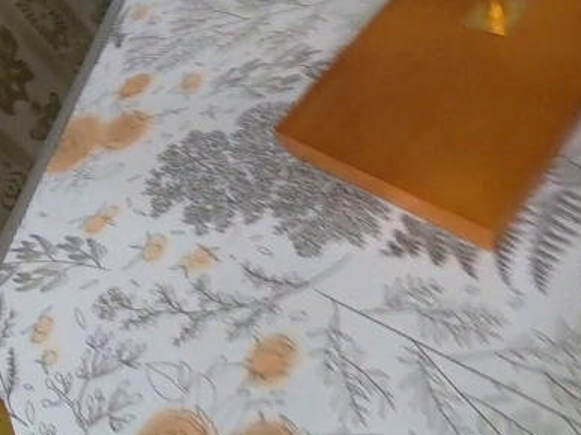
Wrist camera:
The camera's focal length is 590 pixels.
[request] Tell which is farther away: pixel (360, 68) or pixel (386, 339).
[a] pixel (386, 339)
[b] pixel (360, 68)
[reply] [b]
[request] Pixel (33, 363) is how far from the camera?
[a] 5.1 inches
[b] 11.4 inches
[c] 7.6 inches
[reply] [b]
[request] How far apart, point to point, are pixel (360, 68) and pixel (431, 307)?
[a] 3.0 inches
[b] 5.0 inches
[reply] [b]
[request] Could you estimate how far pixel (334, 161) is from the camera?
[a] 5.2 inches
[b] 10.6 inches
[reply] [b]
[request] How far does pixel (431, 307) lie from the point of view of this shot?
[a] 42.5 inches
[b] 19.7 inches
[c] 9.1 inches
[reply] [c]
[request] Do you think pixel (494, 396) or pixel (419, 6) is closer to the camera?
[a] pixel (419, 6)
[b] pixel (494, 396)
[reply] [b]
